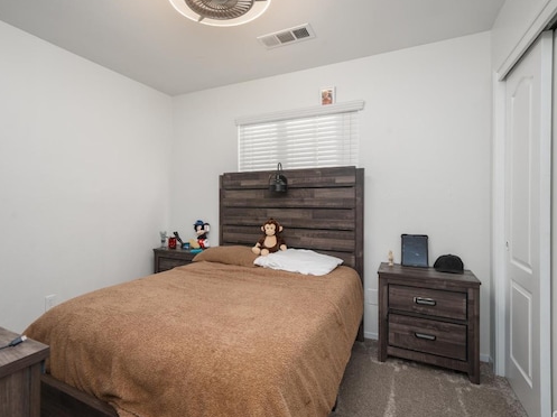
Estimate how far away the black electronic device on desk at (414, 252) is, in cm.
257.0
